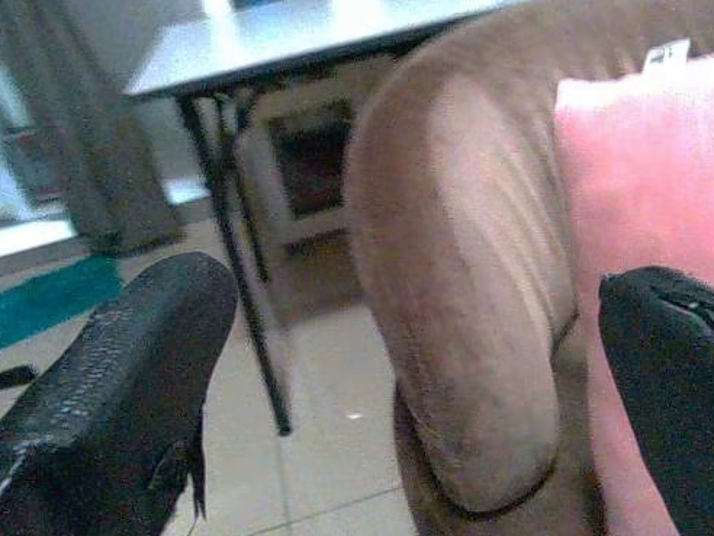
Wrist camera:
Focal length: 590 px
What's farther from the viewpoint: point (x=428, y=356) or point (x=292, y=469)?
Point (x=292, y=469).
What is the depth value of point (x=208, y=295)?
3.4 inches.
Estimate depth: point (x=569, y=340).
27.9 inches.
Give me the depth of point (x=208, y=53).
36.0 inches.
What distance separates point (x=444, y=137) from the camera?
23.1 inches.
